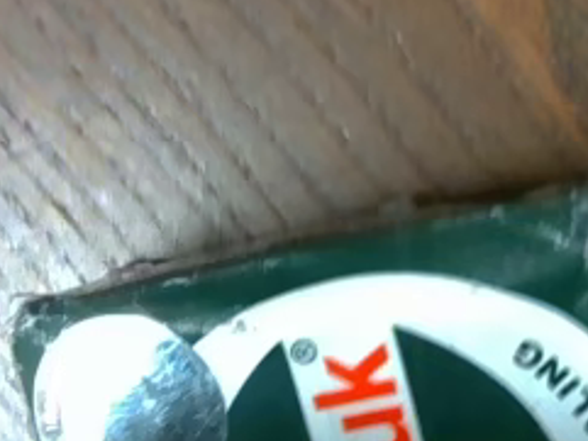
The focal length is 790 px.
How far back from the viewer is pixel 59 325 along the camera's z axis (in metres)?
0.07

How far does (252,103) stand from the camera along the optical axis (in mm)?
95

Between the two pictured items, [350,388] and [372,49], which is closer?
[350,388]

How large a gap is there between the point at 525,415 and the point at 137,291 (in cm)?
3.6

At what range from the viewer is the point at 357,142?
9.3 centimetres

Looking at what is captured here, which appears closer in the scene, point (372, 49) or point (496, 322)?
point (496, 322)

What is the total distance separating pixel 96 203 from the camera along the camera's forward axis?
10.0cm

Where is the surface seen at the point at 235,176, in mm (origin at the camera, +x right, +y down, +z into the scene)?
(-6, -5, 96)

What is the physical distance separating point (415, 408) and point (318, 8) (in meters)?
0.05

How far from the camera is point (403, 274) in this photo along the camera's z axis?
0.07 m

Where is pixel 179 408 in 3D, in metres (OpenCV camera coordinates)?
(-0.010, 0.017, 0.072)

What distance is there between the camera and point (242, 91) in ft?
0.31

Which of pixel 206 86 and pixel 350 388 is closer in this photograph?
pixel 350 388

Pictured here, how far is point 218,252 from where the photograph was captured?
0.318 feet

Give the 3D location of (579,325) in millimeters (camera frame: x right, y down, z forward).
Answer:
(24, 9, 65)

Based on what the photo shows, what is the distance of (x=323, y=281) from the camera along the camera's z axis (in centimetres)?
6.9

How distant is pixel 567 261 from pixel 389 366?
0.059ft

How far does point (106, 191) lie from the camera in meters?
0.10

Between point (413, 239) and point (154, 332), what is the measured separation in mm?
24
